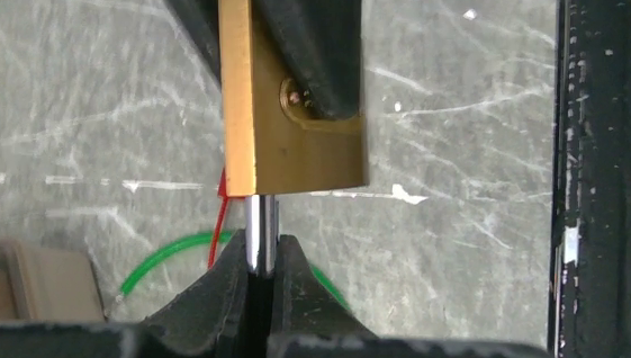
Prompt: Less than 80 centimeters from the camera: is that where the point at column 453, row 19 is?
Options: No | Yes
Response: Yes

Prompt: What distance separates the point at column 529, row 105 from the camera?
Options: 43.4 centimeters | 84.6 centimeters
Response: 43.4 centimeters

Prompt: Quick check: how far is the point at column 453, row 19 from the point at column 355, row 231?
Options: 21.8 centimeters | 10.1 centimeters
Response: 21.8 centimeters

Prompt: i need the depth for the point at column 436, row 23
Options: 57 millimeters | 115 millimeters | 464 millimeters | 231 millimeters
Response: 464 millimeters

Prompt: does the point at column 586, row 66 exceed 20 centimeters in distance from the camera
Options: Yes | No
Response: Yes

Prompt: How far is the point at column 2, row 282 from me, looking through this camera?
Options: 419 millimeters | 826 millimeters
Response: 419 millimeters

